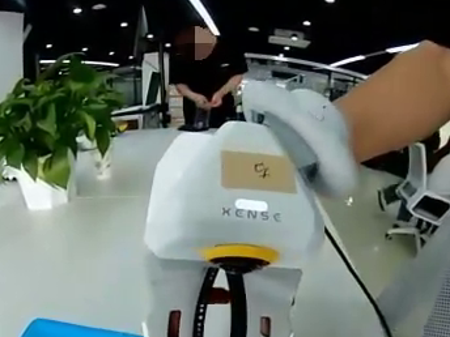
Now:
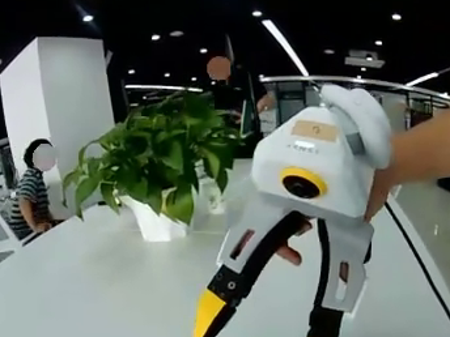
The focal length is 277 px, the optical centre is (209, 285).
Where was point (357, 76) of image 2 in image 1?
[280, 54]
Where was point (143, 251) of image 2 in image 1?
[27, 221]
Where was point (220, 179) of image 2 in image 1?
[100, 141]
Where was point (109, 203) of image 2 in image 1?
out of view
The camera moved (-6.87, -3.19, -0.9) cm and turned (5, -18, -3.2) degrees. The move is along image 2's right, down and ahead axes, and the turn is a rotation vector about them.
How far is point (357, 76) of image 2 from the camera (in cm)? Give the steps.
In image 1: (280, 54)
Lens distortion: too large to triangulate
Estimated depth ≈ 369.7 cm
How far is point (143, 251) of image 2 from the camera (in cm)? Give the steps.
In image 1: (27, 221)
Lens distortion: too large to triangulate
Estimated depth ≈ 61.9 cm
